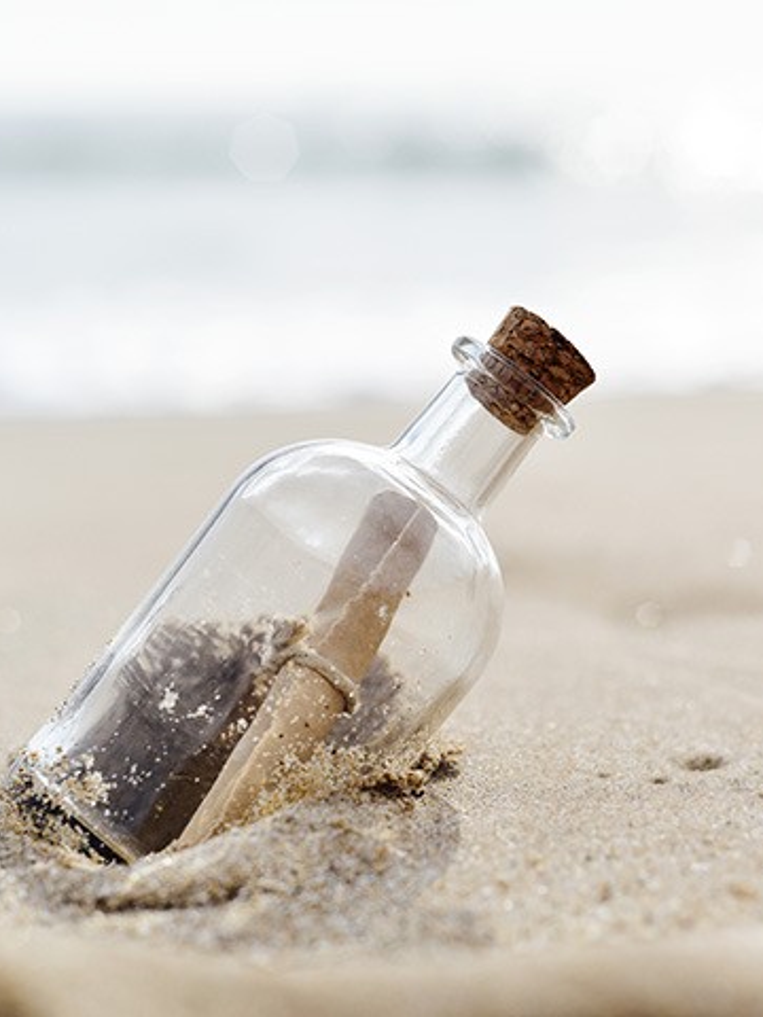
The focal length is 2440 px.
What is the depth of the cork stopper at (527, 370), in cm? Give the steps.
Edge pixels: (486, 342), (562, 418)
True size ≈ 2.2 cm
Size in the image = sqrt((562 - 486)^2 + (418 - 342)^2) = 107 px
Depth = focal length * true size / size in the image = 2440 * 2.2 / 107 = 50.2 cm
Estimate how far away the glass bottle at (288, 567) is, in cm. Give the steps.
Edge pixels: (552, 324), (125, 860)
True size ≈ 13.8 cm
Size in the image = sqrt((552 - 125)^2 + (860 - 324)^2) = 685 px
Depth = focal length * true size / size in the image = 2440 * 13.8 / 685 = 49.2 cm
